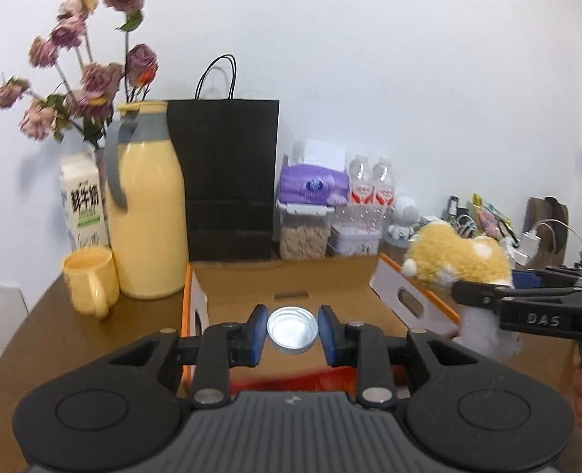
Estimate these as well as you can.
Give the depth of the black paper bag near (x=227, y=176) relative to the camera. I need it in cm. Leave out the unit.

54.3

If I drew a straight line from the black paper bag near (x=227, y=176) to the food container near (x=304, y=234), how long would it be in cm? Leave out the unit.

19.5

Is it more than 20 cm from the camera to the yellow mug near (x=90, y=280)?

yes

